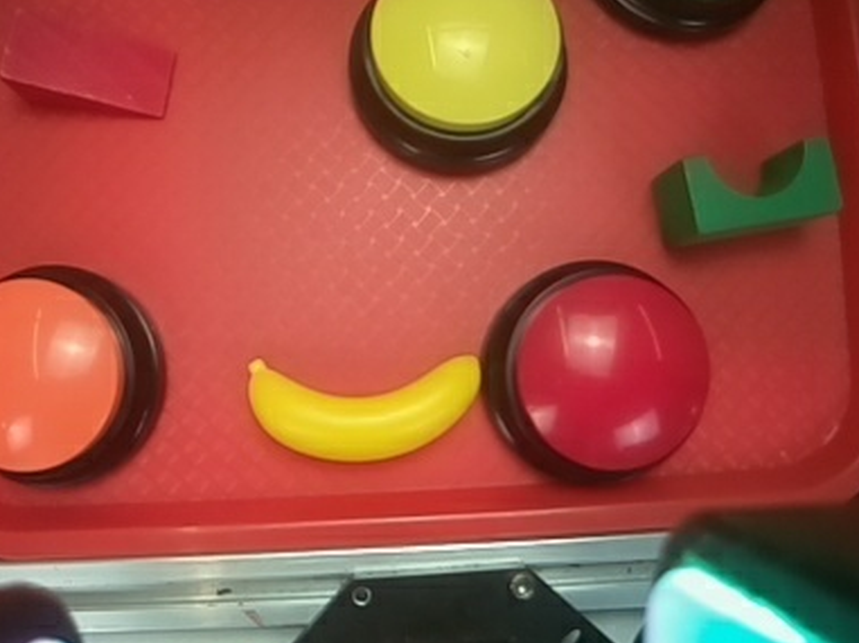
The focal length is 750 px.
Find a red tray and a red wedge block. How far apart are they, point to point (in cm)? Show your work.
Red tray: pixel (282, 199), depth ≈ 29.9 cm
Red wedge block: pixel (91, 71), depth ≈ 29.2 cm
Difference in the image plane ≈ 9.2 cm
Depth difference = 29.9 - 29.2 = 0.7 cm
Total distance = √(difference in the image plane² + depth difference²) = √(9.2² + 0.7²) = 9.2 cm
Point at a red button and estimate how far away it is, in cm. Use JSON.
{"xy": [607, 368], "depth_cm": 26.0}
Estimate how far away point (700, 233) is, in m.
0.274
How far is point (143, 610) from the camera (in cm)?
29.7
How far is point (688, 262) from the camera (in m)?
0.296
